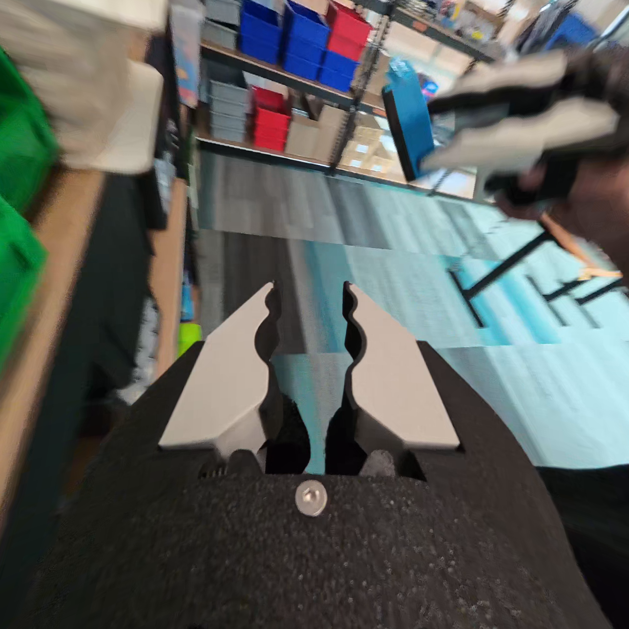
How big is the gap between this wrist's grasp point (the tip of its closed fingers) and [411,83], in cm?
13.7

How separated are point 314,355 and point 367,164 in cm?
214.5

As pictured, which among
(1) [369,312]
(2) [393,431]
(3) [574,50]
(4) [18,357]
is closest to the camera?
(2) [393,431]

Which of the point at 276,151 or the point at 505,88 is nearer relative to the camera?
the point at 505,88

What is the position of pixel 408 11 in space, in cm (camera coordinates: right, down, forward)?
(61.1, -197.2, 171.8)

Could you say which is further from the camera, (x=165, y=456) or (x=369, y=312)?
(x=369, y=312)

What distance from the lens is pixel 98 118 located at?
8.31 inches

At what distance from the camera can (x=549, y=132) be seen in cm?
15.0

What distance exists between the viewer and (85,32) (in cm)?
16.3

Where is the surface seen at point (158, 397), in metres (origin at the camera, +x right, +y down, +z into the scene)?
(-0.044, 0.023, 0.074)

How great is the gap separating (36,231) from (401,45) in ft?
10.998

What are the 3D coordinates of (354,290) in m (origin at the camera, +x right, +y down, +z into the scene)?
(0.019, -0.011, 0.125)

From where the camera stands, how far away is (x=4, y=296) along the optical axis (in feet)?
0.408

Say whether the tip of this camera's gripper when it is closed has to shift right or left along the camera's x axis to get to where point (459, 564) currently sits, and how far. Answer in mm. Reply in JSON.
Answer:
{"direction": "right", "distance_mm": 23}

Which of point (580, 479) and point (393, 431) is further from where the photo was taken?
point (580, 479)

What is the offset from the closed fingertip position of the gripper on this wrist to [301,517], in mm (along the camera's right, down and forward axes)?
(-2, 51, -105)

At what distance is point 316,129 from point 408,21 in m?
0.867

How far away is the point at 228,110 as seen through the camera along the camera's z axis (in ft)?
6.703

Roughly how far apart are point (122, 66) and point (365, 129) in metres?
2.571

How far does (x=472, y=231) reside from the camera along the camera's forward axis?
112.96 inches

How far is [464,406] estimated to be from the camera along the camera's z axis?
0.072m

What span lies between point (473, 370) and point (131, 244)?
79.27 inches

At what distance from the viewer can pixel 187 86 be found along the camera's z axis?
1126 mm

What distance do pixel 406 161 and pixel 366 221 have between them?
2.358 metres

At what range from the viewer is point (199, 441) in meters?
0.063

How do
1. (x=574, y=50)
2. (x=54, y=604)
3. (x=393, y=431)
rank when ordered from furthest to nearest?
(x=574, y=50), (x=393, y=431), (x=54, y=604)

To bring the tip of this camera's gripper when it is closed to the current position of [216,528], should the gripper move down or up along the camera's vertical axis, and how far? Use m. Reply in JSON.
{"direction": "down", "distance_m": 0.051}
